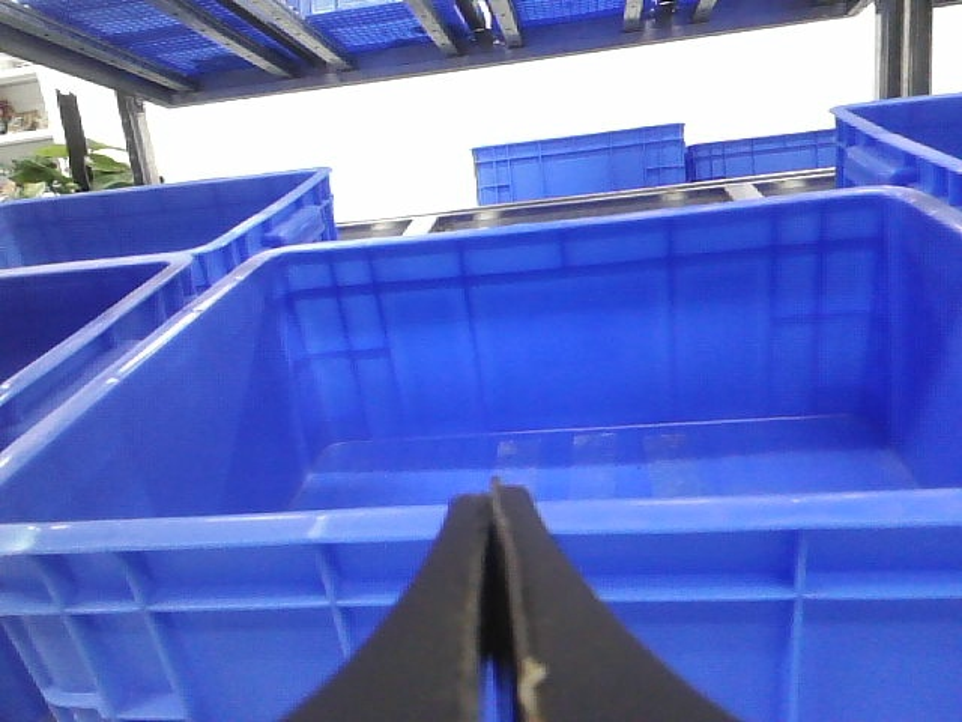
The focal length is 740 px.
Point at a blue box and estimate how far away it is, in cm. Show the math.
Pixel: (642, 157)
Endpoints: (477, 177), (684, 152)
Size in pixels = sqrt((684 - 477)^2 + (177 - 152)^2) = 209 px
True size: about 41.6 cm
Distance = focal length * true size / size in pixels = 740 * 41.6 / 209 = 147.3 cm
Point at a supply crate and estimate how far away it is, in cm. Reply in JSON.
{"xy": [904, 142], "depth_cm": 58.7}
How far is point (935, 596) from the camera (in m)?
0.207
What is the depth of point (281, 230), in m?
0.662
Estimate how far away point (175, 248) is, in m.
0.895
